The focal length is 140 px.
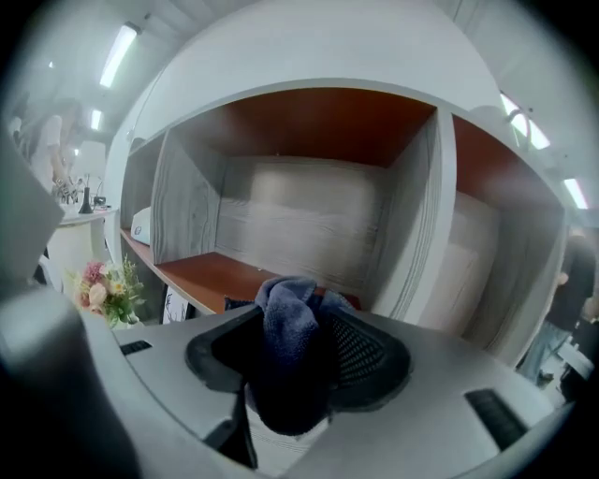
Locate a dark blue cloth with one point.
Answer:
(290, 347)

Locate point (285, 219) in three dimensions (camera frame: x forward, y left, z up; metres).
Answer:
(0.231, 0.024, 0.029)

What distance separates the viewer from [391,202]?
15.2 cm

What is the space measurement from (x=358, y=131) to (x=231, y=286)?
9.41 inches

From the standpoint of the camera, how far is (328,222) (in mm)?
212

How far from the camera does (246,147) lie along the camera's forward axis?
0.202 meters

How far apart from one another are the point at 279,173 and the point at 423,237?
0.220m

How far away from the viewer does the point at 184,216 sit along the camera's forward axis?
0.651 ft

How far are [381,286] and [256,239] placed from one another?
0.207m

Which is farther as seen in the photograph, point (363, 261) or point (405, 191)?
point (363, 261)

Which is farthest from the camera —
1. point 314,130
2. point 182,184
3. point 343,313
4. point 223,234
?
point 223,234

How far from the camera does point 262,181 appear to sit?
0.781 feet

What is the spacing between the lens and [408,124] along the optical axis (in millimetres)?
84

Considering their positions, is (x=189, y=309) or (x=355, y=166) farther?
(x=189, y=309)

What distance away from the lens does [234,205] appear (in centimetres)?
25.9

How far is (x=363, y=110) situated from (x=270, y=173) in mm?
177

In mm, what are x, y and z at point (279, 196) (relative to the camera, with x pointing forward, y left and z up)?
(231, 35, 67)

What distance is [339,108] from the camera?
0.309 ft
